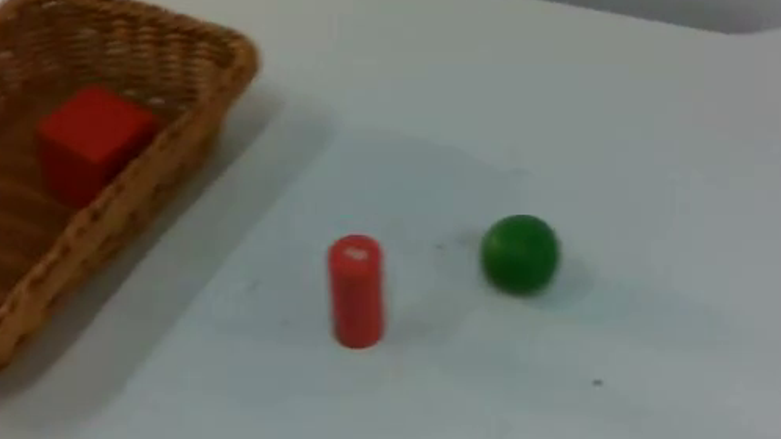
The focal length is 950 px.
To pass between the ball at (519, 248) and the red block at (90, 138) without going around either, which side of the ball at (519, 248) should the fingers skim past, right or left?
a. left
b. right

a

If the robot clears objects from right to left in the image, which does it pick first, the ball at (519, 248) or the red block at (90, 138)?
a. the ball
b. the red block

a

